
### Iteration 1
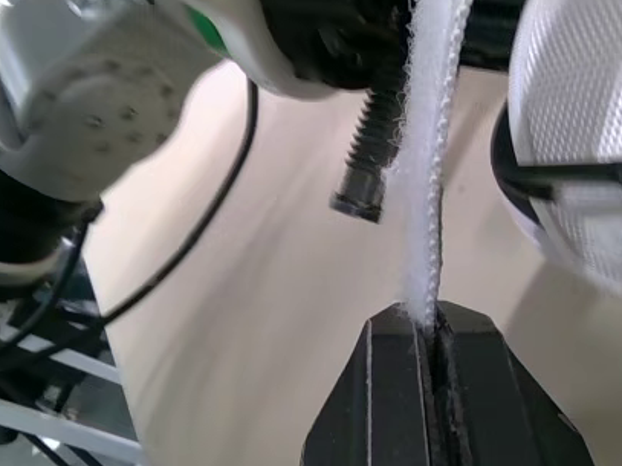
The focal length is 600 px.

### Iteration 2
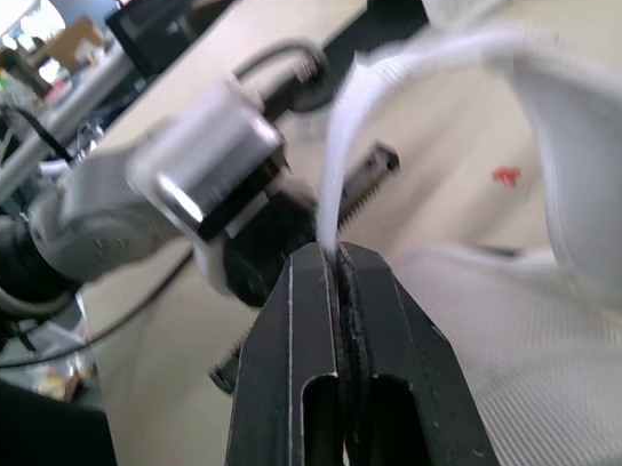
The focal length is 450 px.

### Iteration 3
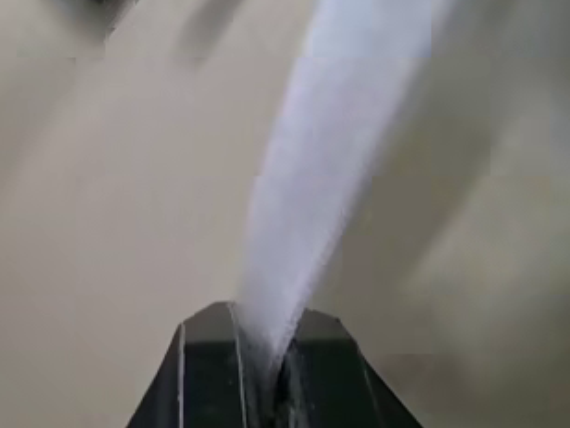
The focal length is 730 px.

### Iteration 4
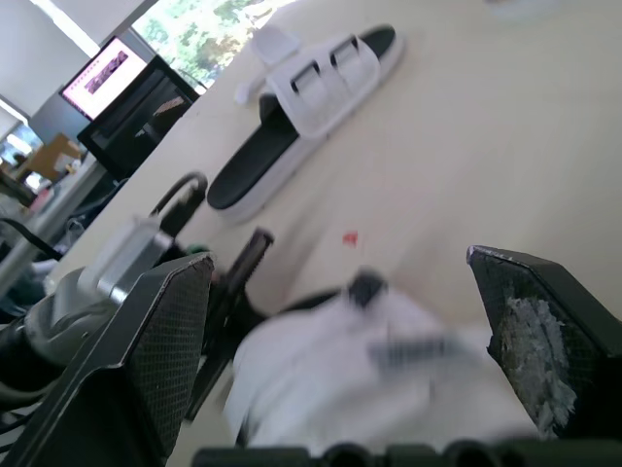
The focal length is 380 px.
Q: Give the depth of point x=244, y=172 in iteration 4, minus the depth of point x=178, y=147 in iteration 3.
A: 23.0 cm
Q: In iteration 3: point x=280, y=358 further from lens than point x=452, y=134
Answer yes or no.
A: No
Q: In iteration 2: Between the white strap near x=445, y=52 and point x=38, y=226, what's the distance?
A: 24.2 cm
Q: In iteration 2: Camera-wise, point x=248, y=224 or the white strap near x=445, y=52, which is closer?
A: The white strap near x=445, y=52
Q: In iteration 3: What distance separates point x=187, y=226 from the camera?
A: 14.7 cm
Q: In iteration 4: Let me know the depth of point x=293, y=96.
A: 35.5 cm
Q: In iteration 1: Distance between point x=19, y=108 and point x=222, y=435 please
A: 12.6 cm
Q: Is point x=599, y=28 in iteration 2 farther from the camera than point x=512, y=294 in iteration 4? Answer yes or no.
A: Yes
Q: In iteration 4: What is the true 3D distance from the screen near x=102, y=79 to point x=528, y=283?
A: 192.9 cm
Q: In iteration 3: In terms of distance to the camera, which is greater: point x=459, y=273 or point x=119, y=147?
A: Point x=119, y=147
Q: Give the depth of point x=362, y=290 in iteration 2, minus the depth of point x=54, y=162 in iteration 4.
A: -149.3 cm
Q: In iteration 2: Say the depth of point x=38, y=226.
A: 24.4 cm
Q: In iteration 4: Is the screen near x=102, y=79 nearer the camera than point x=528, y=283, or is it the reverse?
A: Point x=528, y=283
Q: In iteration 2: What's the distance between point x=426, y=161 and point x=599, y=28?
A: 11.7 cm
